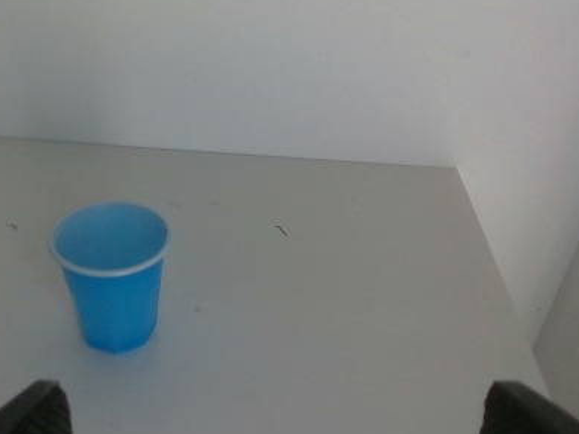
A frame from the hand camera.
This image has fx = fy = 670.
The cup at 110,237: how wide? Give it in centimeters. 5.9
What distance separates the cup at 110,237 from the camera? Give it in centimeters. 42.9
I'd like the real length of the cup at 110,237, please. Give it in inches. 3.6
